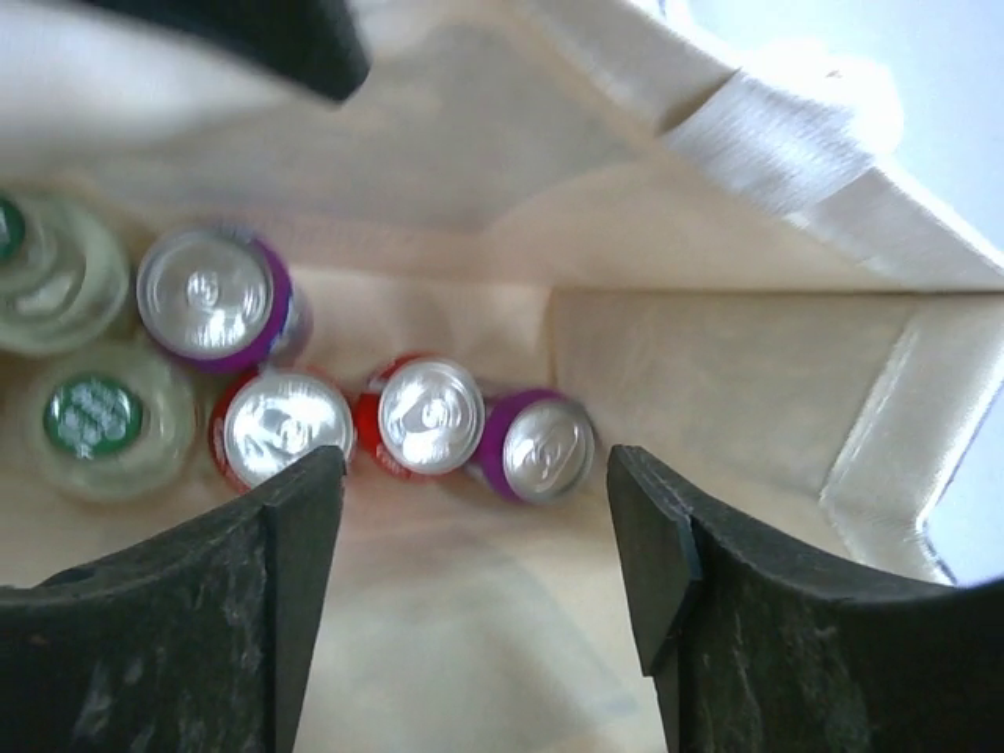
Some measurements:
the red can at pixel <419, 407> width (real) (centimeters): 6.4
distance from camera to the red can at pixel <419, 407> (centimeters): 29.8
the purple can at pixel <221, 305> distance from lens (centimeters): 25.9
